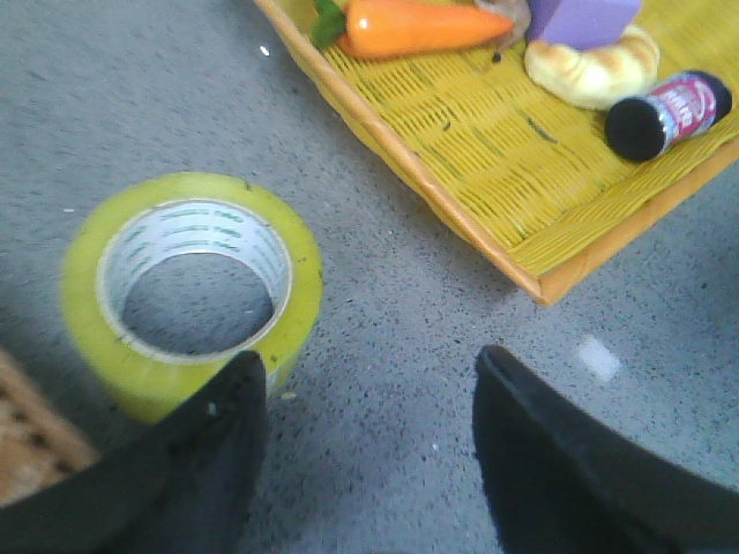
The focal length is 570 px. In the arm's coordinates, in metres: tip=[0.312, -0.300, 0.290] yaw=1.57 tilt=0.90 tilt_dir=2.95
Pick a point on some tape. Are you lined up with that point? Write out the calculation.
Tape: at (306, 278)
Spot straight below the gripper: (266, 506)
Offset right in the picture ≈ 0.003 m
Offset up in the picture ≈ 0.095 m
Picture right, in the arm's axes = (cos(yaw), sin(yaw)) = (cos(1.57), sin(1.57)) = (0.001, 1.000)
Picture up, in the arm's axes = (-sin(yaw), cos(yaw)) = (-1.000, 0.001)
Move = offset right · picture right + offset up · picture up = 0.003 · (0.001, 1.000) + 0.095 · (-1.000, 0.001) = (-0.095, 0.003) m
Target = tip + move = (0.312, -0.300) + (-0.095, 0.003) = (0.217, -0.297) m
Length of the move = √((-0.095)² + 0.003²) = 0.095 m
Lined up (within 0.02 m)? 0.095 ≥ 0.02, so no
